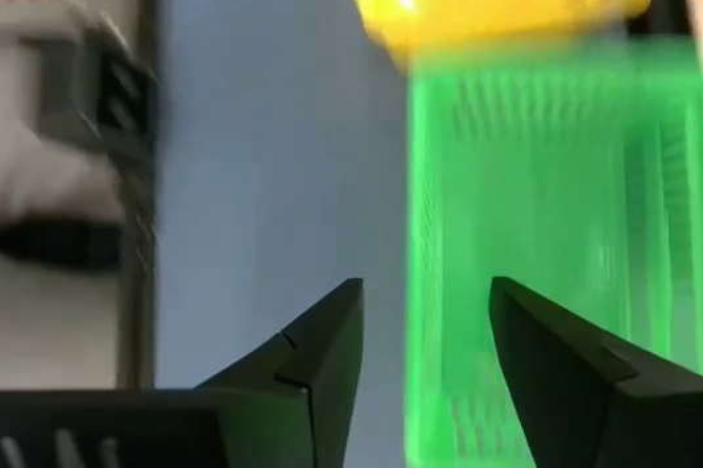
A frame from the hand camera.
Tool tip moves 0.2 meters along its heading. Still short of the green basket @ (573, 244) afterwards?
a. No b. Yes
a
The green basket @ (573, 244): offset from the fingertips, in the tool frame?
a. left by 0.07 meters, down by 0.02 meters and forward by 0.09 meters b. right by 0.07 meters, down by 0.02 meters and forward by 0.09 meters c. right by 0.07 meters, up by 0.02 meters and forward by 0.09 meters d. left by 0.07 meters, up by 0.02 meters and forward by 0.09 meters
b
